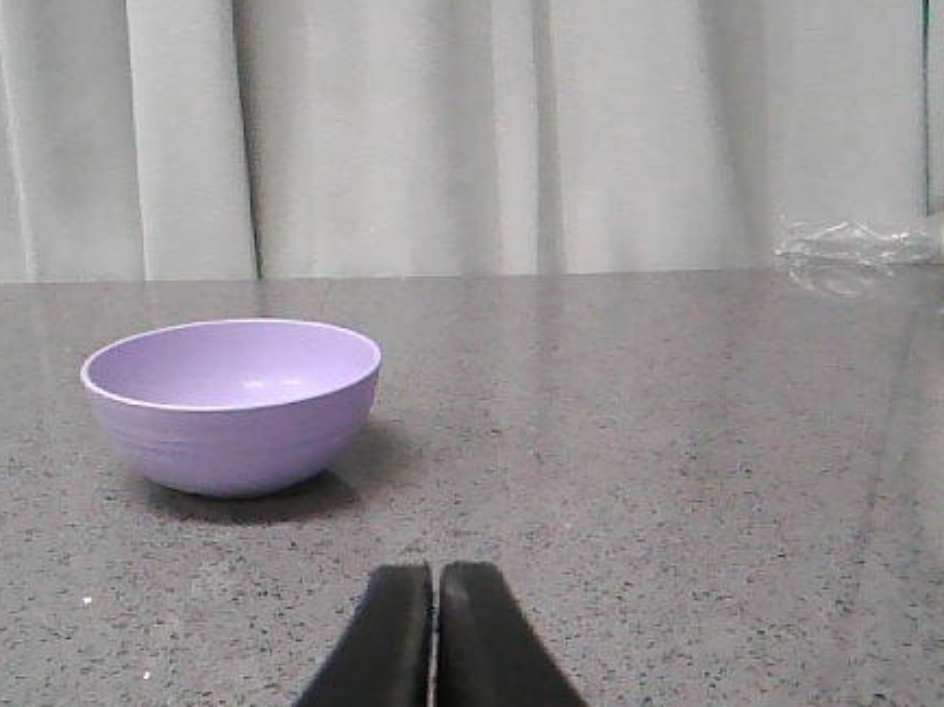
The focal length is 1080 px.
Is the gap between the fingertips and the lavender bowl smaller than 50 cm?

yes

